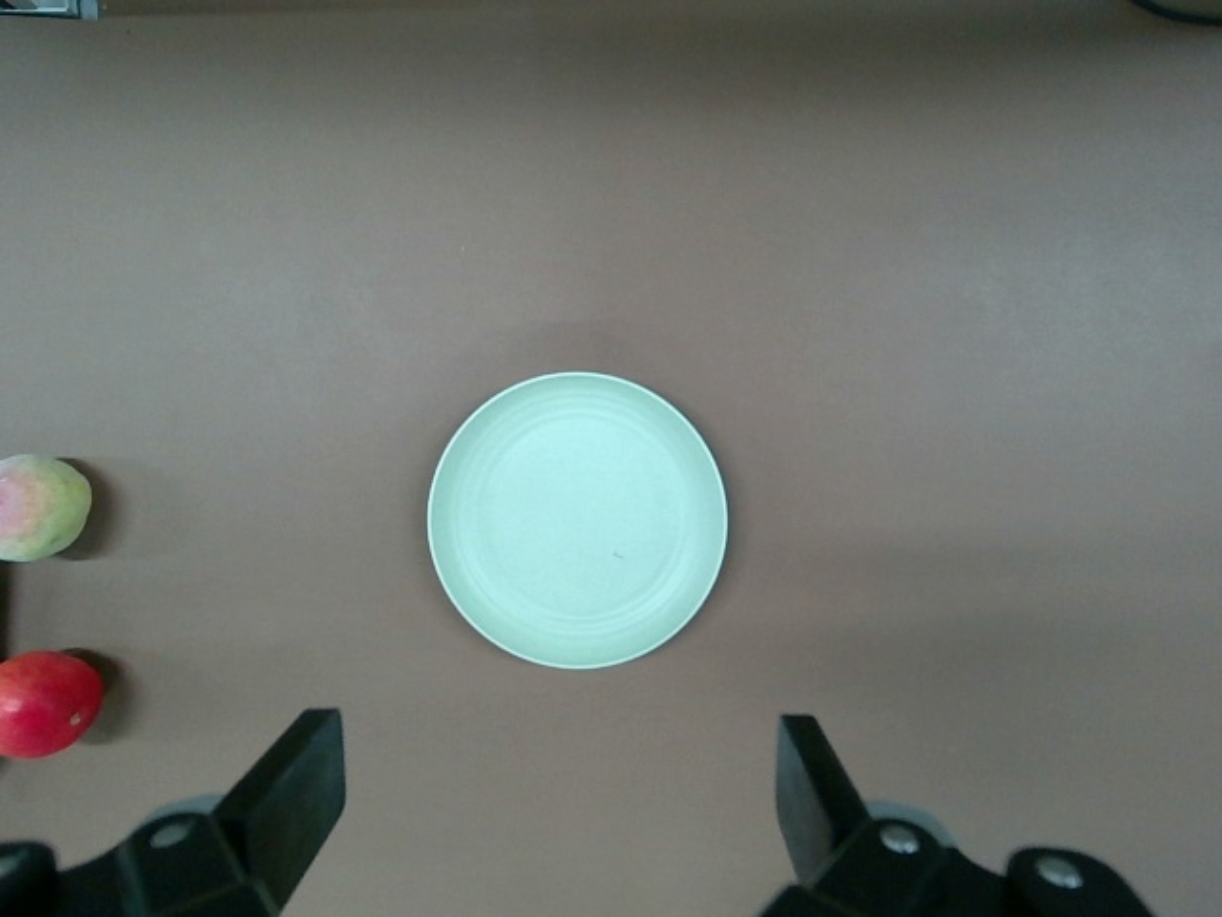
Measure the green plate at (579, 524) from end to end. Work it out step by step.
Physical size ≈ 22.7 cm
Edge pixels: (428, 520), (726, 520)
Size in pixels = 726 − 428 = 298 px
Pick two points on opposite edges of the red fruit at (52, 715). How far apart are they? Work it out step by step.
Physical size ≈ 7.4 cm
Edge pixels: (52, 652), (52, 753)
Size in pixels = 753 − 652 = 101 px
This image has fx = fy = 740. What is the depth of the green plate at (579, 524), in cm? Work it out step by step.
Depth = focal length × physical size / size in pixels = 740 × 22.7 / 298 = 56.4 cm
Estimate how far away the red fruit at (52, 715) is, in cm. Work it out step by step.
Depth = focal length × physical size / size in pixels = 740 × 7.4 / 101 = 54.2 cm
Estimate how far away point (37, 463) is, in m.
0.545
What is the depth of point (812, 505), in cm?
57.9
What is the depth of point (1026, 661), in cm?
58.4
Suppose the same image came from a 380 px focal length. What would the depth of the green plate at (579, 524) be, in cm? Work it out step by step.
Depth = focal length × physical size / size in pixels = 380 × 22.7 / 298 = 28.9 cm
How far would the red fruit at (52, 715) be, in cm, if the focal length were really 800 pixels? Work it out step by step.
Depth = focal length × physical size / size in pixels = 800 × 7.4 / 101 = 58.6 cm
